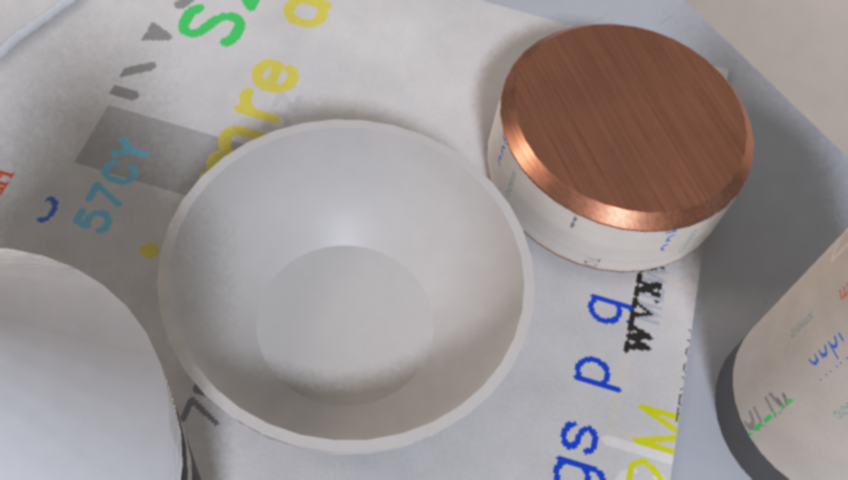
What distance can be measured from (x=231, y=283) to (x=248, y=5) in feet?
0.415

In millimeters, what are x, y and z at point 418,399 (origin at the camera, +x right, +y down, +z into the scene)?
(-2, 47, 276)

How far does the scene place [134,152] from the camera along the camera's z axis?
1.054 ft

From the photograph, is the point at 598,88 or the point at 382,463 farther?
the point at 598,88

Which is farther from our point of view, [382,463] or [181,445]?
[382,463]

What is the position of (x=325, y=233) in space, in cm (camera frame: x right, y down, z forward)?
(-3.2, -0.2, 30.5)

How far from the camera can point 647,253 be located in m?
0.303

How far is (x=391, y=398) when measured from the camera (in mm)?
280

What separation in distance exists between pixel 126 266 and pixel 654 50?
190 millimetres

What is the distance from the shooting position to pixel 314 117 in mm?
337

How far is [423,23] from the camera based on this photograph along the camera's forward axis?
36.5 centimetres

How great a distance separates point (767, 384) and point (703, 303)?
0.185 ft

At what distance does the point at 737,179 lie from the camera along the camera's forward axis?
0.984 feet

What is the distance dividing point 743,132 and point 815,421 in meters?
0.102

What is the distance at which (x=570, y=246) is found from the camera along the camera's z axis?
12.04 inches

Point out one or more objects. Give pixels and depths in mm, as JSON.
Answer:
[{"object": "bowl", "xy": [345, 286], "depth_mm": 299}]

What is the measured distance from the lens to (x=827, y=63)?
70.3 cm
